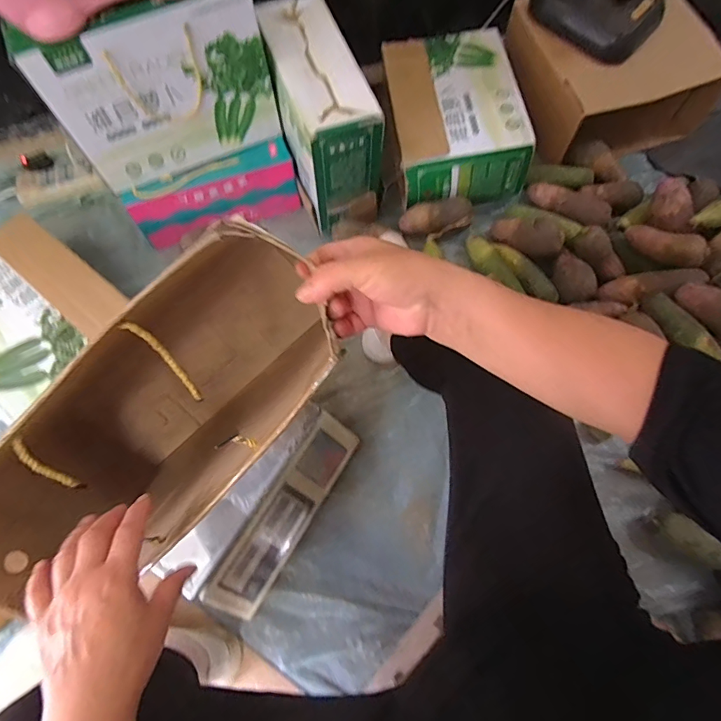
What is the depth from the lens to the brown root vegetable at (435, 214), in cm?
95.3
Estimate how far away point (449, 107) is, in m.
0.900
